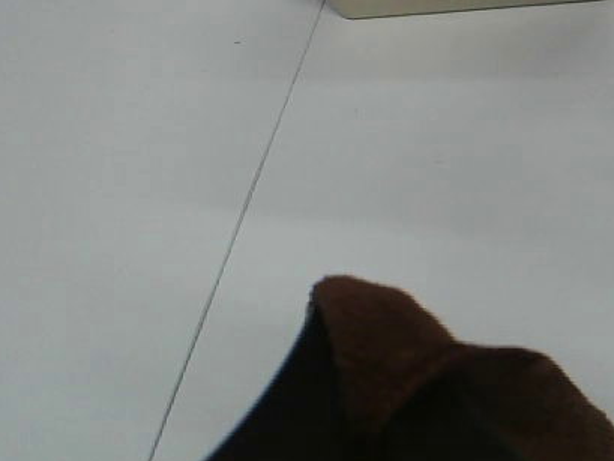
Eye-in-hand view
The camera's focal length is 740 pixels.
Measured point to point, the towel @ <475, 434> and the spot at pixel <140, 182> are 77.7 cm apart.
In terms of distance to the camera, between the spot at pixel <140, 182> and the towel @ <475, 434> the larger belongs to the spot at pixel <140, 182>.
In camera coordinates, the spot at pixel <593, 105> has a depth of 62.7 cm.
The distance between the camera and the spot at pixel <158, 277> comes out to 75.9 cm.
Of the spot at pixel <104, 182> and the spot at pixel <553, 50>, the one with the larger depth is the spot at pixel <104, 182>.
The camera sees the spot at pixel <99, 230> at a depth of 82.2 cm.
